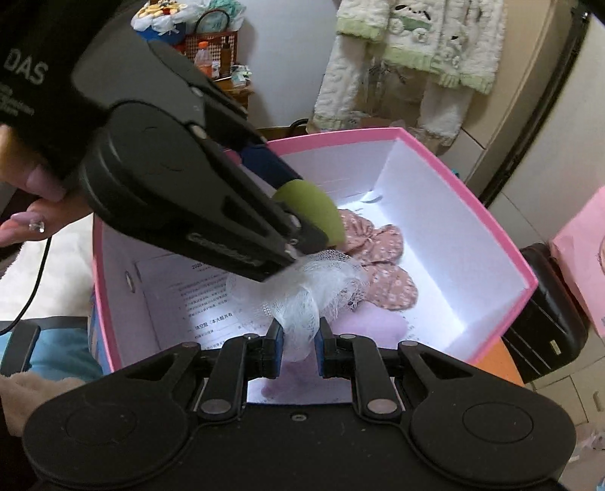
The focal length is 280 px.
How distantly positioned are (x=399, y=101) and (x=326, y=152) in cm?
111.9

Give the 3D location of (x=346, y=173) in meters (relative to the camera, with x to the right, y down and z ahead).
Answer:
(0.049, -0.091, 0.278)

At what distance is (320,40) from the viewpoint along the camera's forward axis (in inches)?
40.61

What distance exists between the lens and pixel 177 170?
73 mm

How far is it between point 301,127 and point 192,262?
1.40 metres

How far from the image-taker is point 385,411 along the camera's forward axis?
0.05 m

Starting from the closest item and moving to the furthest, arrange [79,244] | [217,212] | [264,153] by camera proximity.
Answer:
[217,212]
[264,153]
[79,244]

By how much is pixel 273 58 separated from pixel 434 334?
1.33 m

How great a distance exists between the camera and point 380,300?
0.24 metres

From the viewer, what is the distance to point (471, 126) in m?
0.85

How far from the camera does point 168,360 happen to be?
0.261 ft

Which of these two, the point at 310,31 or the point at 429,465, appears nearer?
the point at 429,465

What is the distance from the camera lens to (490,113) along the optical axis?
2.453ft

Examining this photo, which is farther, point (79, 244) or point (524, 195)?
point (524, 195)

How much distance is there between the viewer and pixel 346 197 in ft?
1.04

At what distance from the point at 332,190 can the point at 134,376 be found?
26.4 cm

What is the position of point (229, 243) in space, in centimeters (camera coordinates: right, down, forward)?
(-2.2, -0.6, 8.9)
